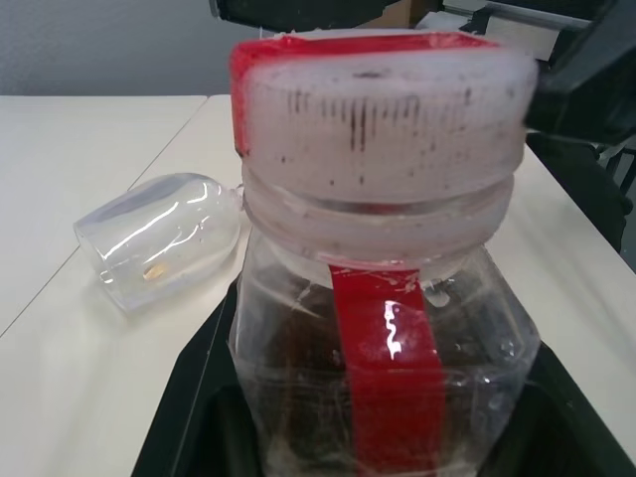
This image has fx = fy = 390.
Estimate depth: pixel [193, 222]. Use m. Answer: 0.25 m
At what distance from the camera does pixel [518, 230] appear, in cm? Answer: 31 cm
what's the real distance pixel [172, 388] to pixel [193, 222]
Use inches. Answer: 8 in
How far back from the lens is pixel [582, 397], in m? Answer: 0.06 m
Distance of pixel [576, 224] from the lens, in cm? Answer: 31 cm
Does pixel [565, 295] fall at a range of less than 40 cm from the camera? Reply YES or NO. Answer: YES
